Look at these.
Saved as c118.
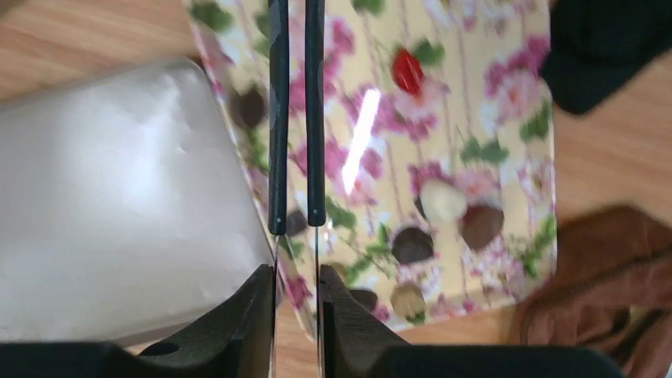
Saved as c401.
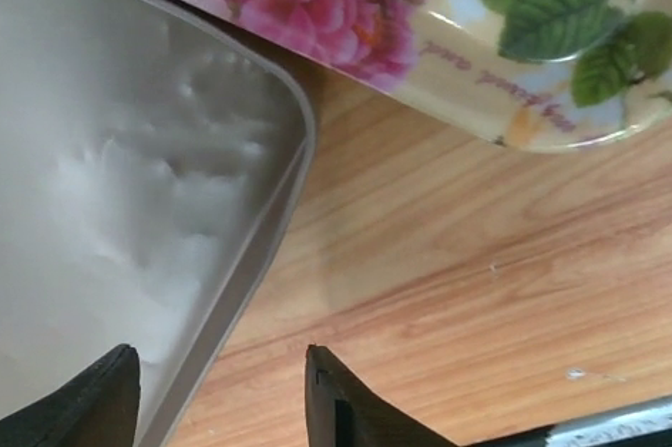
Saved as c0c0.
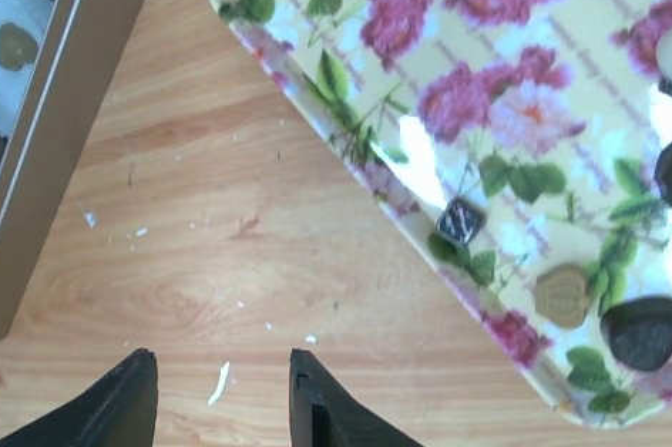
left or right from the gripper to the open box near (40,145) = left
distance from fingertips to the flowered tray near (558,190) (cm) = 20
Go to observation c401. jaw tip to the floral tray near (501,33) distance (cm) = 9
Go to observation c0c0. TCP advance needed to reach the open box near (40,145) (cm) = 21
